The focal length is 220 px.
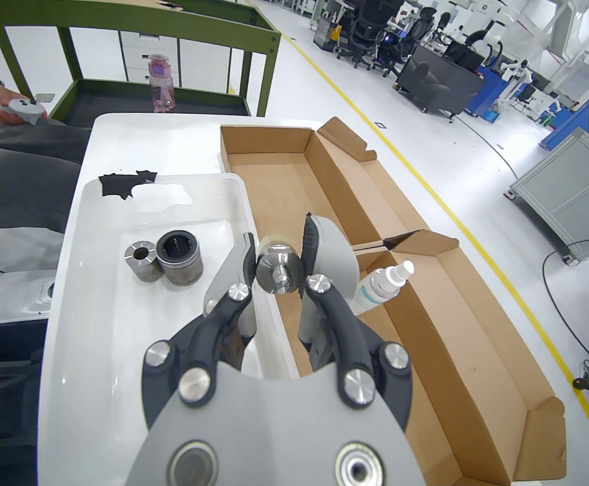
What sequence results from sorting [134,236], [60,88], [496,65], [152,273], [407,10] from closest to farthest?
[152,273] → [134,236] → [60,88] → [496,65] → [407,10]

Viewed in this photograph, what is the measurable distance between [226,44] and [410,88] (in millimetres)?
3740

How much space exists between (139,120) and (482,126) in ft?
17.204

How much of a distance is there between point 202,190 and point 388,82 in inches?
175.78

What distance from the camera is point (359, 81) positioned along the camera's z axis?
10.260ft

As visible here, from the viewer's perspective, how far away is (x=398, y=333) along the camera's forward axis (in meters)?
0.338

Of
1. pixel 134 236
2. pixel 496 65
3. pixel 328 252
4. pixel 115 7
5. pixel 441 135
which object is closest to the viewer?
pixel 328 252

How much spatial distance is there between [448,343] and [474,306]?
7.80 inches

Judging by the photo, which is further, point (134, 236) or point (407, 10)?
point (407, 10)

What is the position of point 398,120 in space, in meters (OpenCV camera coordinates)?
(1.366, -1.387, 2.596)

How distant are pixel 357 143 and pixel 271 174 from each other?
271 mm

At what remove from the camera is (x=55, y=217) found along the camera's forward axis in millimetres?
474

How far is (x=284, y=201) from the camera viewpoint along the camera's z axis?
1.465ft

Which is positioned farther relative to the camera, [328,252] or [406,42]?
[406,42]

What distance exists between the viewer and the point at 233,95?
952 millimetres

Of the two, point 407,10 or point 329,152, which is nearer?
point 329,152

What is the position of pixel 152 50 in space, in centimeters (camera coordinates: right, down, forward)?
(-91.5, -126.1, 142.7)

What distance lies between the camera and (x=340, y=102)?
2.436 meters

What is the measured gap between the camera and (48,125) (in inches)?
19.25

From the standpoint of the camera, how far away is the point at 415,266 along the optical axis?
1.192 ft

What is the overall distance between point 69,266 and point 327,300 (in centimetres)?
26.6

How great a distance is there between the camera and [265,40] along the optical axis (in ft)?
1.821

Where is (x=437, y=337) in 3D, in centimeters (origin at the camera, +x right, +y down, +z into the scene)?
(20.4, 13.8, 28.3)
